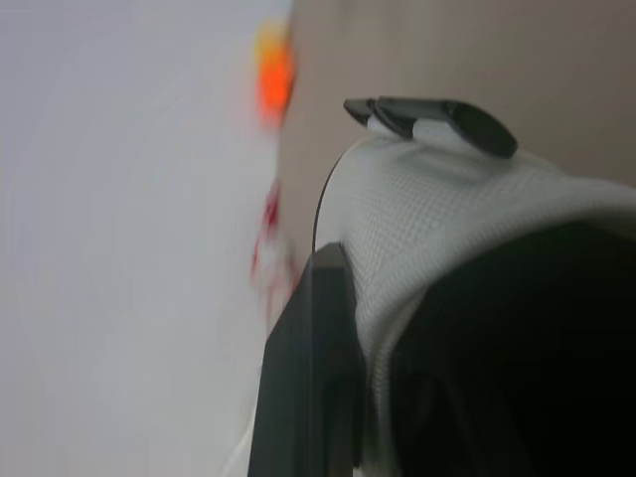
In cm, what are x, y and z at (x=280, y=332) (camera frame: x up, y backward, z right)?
(-1.6, -6.5, -0.6)

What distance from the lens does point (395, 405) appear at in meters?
0.06

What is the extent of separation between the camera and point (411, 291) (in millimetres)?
63

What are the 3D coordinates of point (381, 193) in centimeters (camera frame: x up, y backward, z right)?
(1.0, -8.6, 1.4)

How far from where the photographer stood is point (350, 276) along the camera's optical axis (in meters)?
0.07

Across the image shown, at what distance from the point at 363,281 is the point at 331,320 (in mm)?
11

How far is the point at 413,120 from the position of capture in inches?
3.58

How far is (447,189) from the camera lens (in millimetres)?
75

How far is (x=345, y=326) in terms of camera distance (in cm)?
6.2

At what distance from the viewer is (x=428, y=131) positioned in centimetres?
8.5

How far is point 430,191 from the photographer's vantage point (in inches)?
3.02

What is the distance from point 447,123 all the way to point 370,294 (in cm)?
4.0

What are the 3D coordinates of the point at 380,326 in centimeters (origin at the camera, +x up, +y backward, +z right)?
(-1.4, -6.3, 1.0)

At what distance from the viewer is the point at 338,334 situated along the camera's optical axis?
6.1cm
